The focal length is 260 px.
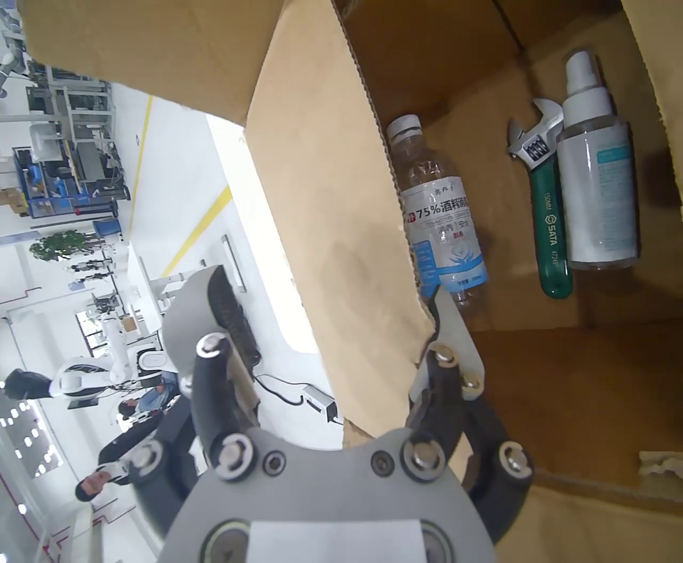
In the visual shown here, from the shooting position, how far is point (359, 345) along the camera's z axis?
0.157m

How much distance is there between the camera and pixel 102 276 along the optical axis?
5199 millimetres

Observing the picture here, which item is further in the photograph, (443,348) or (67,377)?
(67,377)

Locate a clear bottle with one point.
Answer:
[438, 213]

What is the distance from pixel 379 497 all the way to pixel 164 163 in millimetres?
3312

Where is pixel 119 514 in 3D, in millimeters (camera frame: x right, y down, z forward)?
(-3944, 4285, 4245)

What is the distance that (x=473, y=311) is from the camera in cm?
26.4

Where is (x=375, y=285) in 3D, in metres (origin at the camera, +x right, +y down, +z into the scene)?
(0.022, 0.001, 0.128)

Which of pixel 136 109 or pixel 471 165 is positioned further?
pixel 136 109

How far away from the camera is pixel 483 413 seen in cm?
8.1

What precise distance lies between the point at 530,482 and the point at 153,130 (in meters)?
3.532

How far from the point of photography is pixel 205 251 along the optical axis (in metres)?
2.438

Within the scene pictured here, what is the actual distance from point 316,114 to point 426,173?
4.92 inches

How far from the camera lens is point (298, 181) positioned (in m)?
0.153

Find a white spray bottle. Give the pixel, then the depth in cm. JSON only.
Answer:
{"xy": [597, 181], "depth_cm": 15.4}

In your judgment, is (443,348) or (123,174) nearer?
(443,348)

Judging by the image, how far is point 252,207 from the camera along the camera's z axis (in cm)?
50.5

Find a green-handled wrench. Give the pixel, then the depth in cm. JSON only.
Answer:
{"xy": [543, 213], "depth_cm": 19.9}

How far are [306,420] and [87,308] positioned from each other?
584.9cm

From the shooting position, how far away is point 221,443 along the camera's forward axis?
0.063 meters
